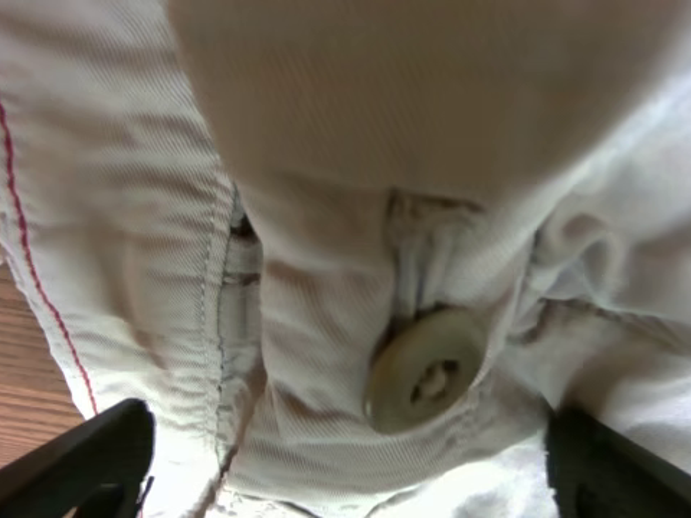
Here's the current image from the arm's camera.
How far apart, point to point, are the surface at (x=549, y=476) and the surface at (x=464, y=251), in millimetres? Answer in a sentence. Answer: distance from the surface at (x=549, y=476) to the surface at (x=464, y=251) is roughly 59 mm
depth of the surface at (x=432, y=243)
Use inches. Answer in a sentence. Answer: Looking through the camera, the surface at (x=432, y=243) is about 3 in away.
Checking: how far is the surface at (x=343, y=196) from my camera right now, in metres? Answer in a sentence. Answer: The surface at (x=343, y=196) is at a depth of 0.07 m.
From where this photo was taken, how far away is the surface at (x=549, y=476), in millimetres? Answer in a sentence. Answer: From the viewpoint of this photo, the surface at (x=549, y=476) is 95 mm away.
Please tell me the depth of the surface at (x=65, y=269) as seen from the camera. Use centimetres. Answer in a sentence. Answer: The z-distance from the camera to the surface at (x=65, y=269) is 9 cm.
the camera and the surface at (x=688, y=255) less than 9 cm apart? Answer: yep
